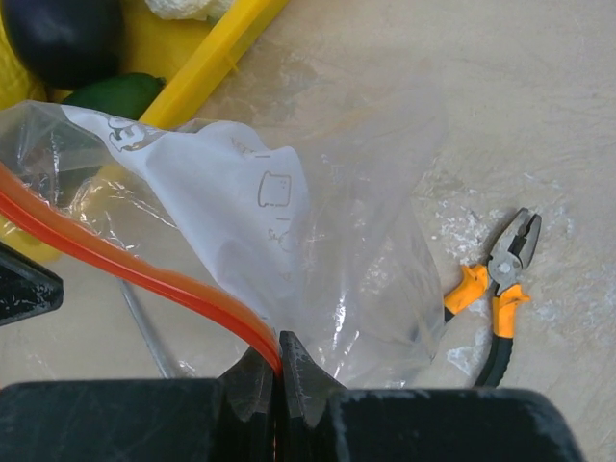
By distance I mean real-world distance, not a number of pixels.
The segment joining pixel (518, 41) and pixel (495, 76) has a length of 2.7 cm.
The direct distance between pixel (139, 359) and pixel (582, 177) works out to 34.4 cm.
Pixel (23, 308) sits 17.5 cm from the camera.
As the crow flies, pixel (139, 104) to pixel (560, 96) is 28.3 cm.
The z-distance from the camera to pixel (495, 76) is 29.4 cm.
